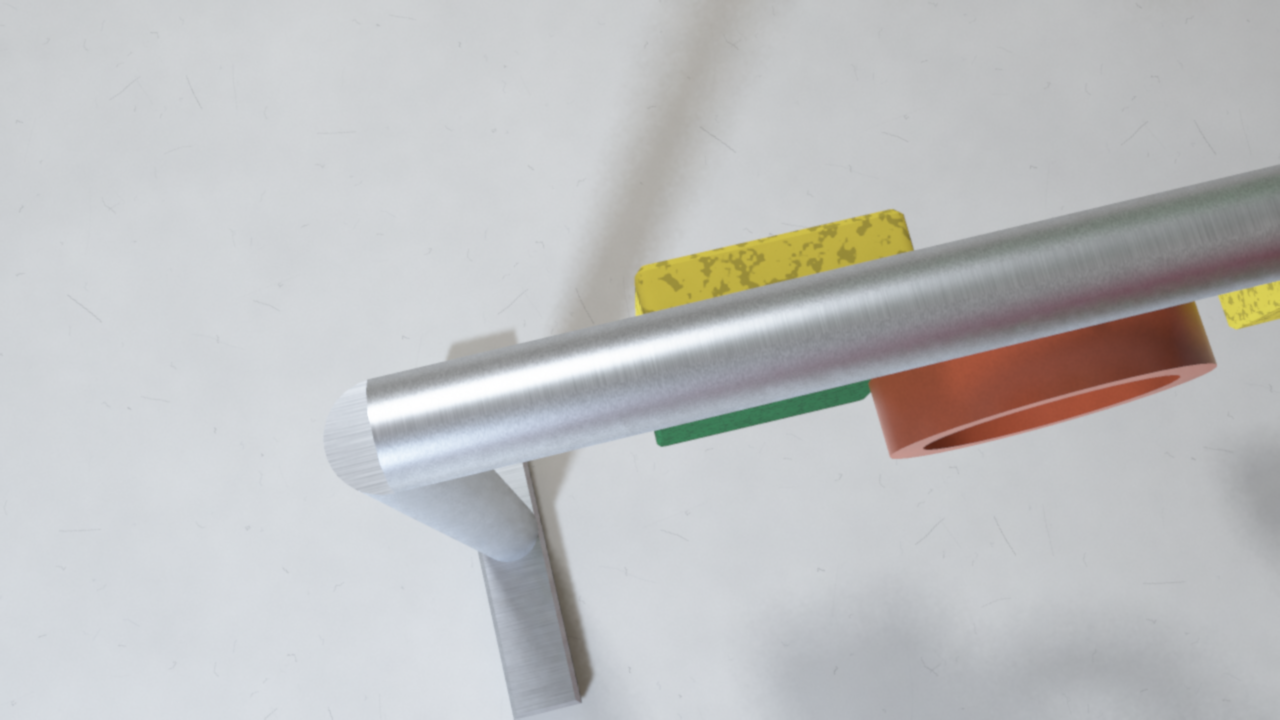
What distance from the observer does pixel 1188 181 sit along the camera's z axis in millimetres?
627

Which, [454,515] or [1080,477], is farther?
[1080,477]

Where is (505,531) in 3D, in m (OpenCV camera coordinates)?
(-0.048, 0.062, 0.472)

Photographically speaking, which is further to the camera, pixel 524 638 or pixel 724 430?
pixel 524 638

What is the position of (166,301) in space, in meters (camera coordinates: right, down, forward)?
(-0.222, -0.027, 0.615)

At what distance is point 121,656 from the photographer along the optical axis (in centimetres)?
58.2

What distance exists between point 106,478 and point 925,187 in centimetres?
40.5

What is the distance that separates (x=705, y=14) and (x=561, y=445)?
39.9 cm

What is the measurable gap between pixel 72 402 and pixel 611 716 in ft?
0.94

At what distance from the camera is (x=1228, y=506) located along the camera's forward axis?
0.59m

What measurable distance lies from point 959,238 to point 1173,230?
12.83 inches

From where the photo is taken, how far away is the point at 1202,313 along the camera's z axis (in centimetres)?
61.3

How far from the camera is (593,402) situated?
0.29 metres

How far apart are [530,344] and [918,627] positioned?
34.5 centimetres

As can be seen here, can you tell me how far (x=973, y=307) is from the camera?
0.29 meters

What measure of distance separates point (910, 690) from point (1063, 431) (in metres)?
0.14

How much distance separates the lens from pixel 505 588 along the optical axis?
1.890ft

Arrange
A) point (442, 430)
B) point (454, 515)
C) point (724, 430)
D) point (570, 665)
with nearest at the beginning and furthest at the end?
point (442, 430) < point (454, 515) < point (724, 430) < point (570, 665)

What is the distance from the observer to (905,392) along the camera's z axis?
0.37 metres

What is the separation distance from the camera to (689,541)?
59.2cm

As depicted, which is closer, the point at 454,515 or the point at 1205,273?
the point at 1205,273

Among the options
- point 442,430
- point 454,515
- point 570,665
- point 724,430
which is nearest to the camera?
point 442,430

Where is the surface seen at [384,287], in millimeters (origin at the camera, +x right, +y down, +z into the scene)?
(-120, -34, 617)
